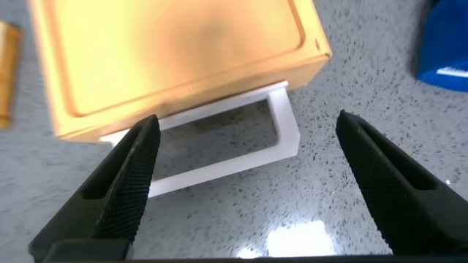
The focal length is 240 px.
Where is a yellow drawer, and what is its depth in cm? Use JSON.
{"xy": [175, 62], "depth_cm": 16.4}
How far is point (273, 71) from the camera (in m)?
0.157
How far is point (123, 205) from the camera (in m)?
0.076
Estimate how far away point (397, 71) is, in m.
0.223
